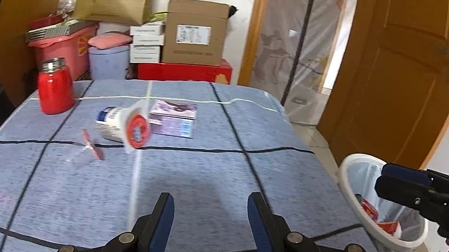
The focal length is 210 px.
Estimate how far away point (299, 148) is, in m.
0.35
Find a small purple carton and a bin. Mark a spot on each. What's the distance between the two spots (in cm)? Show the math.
Small purple carton: pixel (168, 117), depth ≈ 30.7 cm
Bin: pixel (359, 171), depth ≈ 37.5 cm
Difference in the image plane ≈ 40.2 cm
Depth difference = 37.5 - 30.7 = 6.8 cm
Total distance = sqrt(difference in the image plane^2 + depth difference^2) = sqrt(40.2^2 + 6.8^2) = 40.8 cm
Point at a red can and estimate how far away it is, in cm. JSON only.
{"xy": [54, 82], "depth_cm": 30.1}
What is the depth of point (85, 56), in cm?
70.1
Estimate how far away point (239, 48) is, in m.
0.95
